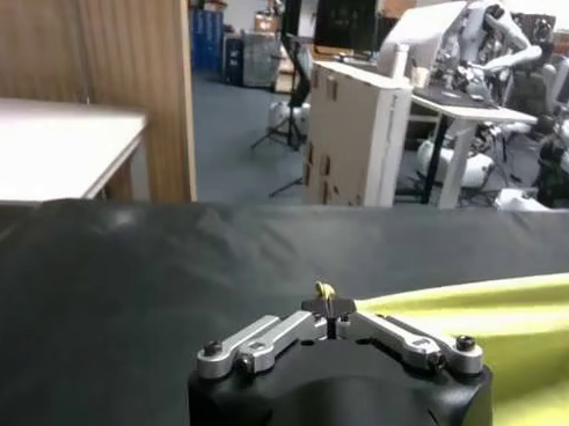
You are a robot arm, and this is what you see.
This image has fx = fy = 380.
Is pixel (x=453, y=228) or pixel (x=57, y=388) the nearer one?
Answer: Pixel (x=57, y=388), it seems.
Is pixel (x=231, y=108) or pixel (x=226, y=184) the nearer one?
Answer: Pixel (x=226, y=184), it seems.
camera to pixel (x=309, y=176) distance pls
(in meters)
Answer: Estimated at 1.80 m.
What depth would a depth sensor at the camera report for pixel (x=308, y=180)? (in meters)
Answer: It's 1.81 m away.
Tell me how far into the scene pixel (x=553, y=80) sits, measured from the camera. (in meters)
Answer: Depth: 1.84 m.
